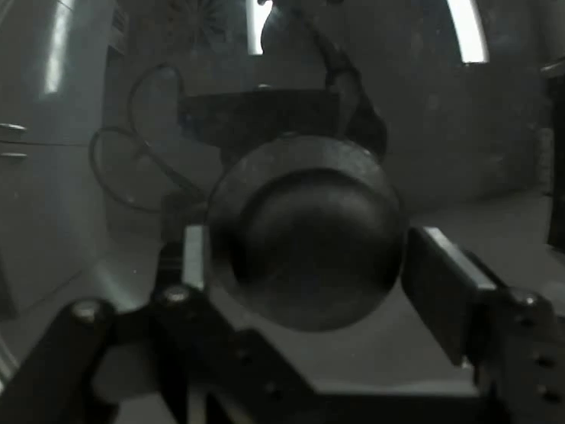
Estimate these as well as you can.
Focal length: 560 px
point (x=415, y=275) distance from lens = 168mm
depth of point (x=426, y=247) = 162mm
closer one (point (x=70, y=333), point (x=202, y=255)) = point (x=70, y=333)
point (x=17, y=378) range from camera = 92mm
